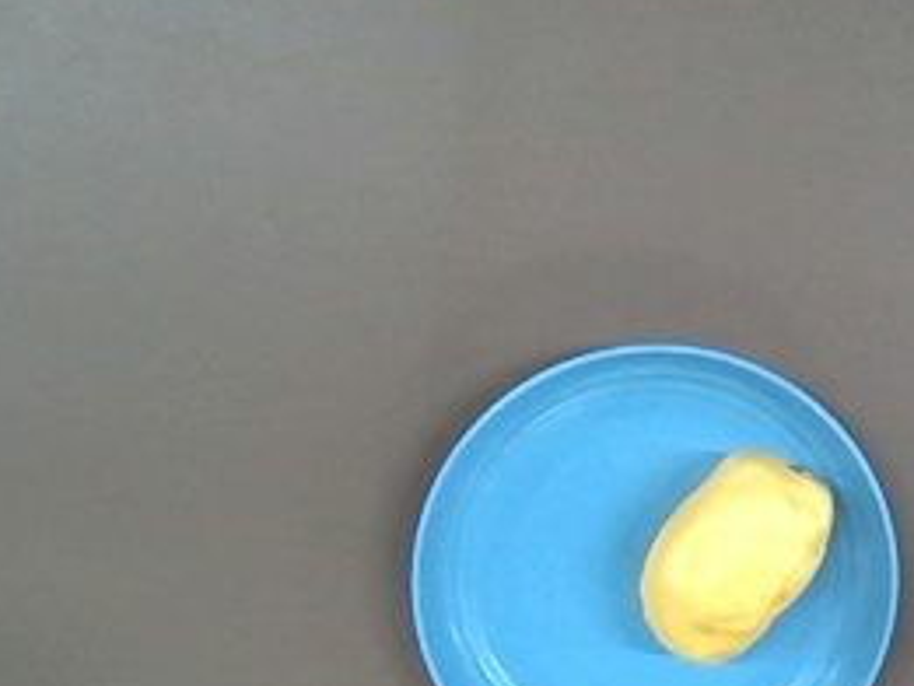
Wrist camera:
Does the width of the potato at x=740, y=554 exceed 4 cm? yes
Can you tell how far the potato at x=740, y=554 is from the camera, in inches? 20.9 in
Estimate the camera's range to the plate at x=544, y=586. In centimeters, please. 57.1 cm
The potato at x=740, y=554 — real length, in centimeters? 8.9 cm
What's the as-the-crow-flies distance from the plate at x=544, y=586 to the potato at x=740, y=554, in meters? 0.091 m
